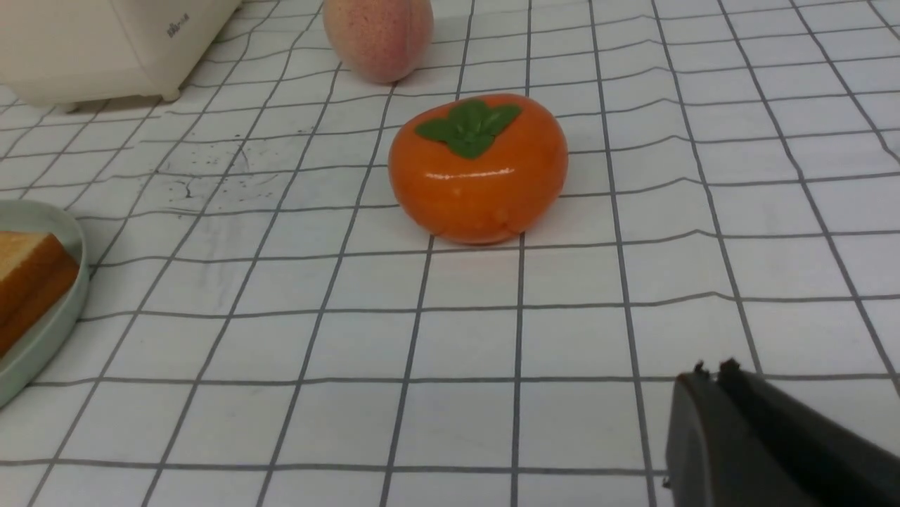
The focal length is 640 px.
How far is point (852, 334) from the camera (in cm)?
25.4
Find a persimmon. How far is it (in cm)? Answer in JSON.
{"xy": [477, 165], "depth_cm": 28.4}
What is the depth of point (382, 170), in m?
0.39
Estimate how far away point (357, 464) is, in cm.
24.7
